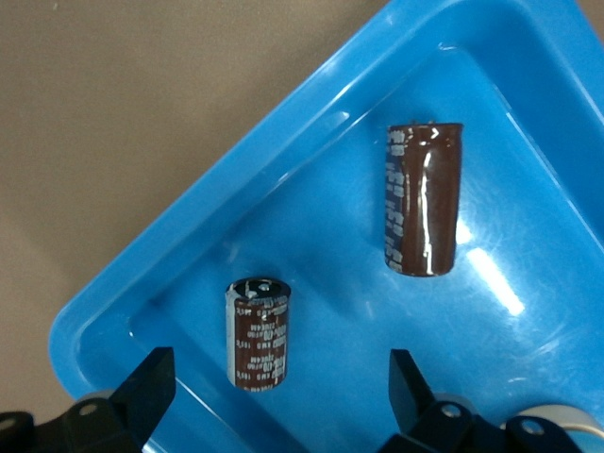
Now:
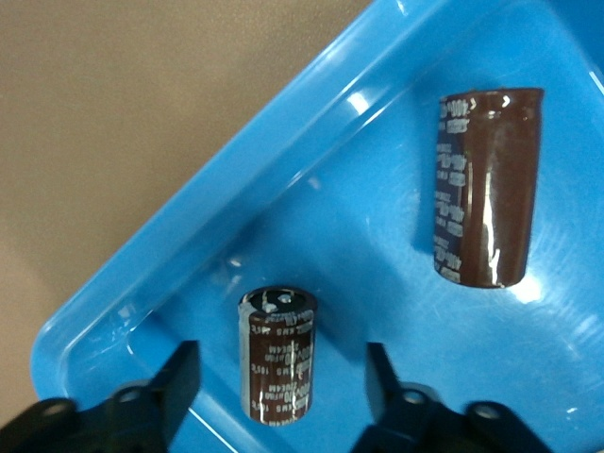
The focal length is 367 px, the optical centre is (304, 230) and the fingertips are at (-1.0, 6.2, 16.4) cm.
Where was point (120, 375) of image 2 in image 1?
[122, 353]
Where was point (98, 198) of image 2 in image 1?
[104, 203]
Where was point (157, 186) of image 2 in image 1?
[156, 192]
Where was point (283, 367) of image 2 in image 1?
[262, 342]
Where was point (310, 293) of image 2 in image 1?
[285, 282]
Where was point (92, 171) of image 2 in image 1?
[99, 180]
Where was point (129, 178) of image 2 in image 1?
[132, 186]
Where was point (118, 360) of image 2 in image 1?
[120, 341]
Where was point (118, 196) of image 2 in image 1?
[122, 201]
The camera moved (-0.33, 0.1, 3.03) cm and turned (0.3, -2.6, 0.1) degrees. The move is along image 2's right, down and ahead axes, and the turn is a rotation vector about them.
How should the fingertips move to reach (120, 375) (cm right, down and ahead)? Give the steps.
In image 1: (122, 353)
Lens distortion: small
With the camera's turn undone = (122, 353) rotated by (-0.3, 2.6, -0.1) degrees = (142, 353)
Shift in x = 142 - 120 = 22 px
Pixels from centre = 142 - 304 = -162 px
Depth = (focal length * move right - pixels from centre * move ahead) / shift = (367 * (-0.33) - (-162) * 3.03) / 22 = (-121.11 - (-490.86)) / 22 = 369.75 / 22 = 16.8 cm
Right of the camera = (x - centre x) * depth / focal length = (120 - 304) * 16.8 / 367 = -8.4 cm
Down from the camera = (y - centre y) * depth / focal length = (375 - 230) * 16.8 / 367 = 6.6 cm
From the fingertips = (right, down, depth) - fingertips = (-8.4, 6.6, 16.8) - (-1.0, 6.2, 16.4) = (-7.4, 0.4, 0.4) cm
Between the fingers? no
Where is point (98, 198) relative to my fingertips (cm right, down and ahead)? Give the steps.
In image 1: (104, 203)
Lens distortion: small
With the camera's turn undone = (104, 203) rotated by (-0.3, 2.6, -0.1) degrees = (125, 206)
Shift in x = 125 - 98 = 27 px
Pixels from centre = 125 - 304 = -179 px
Depth = (focal length * move right - pixels from centre * move ahead) / shift = (367 * (-0.33) - (-179) * 3.03) / 27 = (-121.11 - (-542.37)) / 27 = 421.26 / 27 = 15.6 cm
Right of the camera = (x - centre x) * depth / focal length = (98 - 304) * 15.6 / 367 = -8.8 cm
Down from the camera = (y - centre y) * depth / focal length = (198 - 230) * 15.6 / 367 = -1.4 cm
From the fingertips = (right, down, depth) - fingertips = (-8.8, -1.4, 15.6) - (-1.0, 6.2, 16.4) = (-7.8, -7.6, -0.8) cm
Between the fingers? no
